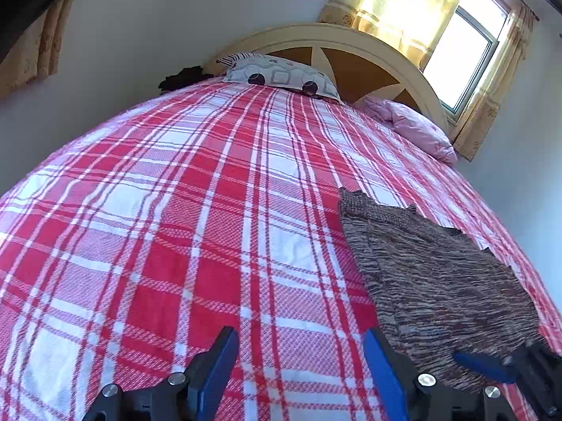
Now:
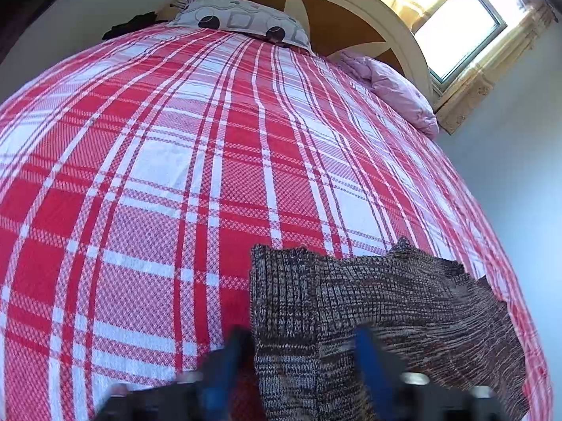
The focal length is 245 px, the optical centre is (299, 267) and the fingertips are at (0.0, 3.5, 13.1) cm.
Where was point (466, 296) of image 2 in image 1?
[463, 245]
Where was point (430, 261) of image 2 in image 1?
[435, 224]
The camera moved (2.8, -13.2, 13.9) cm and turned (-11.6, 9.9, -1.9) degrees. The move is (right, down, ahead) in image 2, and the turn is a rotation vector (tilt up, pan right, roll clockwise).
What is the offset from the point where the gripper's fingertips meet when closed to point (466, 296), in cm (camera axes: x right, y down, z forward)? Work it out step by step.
In image 1: (463, 245)
Lens distortion: too large to triangulate
Depth ~ 22.6 cm
Right of the camera ~ 18.7 cm
Down from the camera ~ 3.3 cm
From the fingertips = (right, down, depth) - fingertips = (18.7, 3.3, 22.6) - (0.0, 3.5, 13.1) = (18.7, -0.2, 9.5) cm
Between the fingers? no
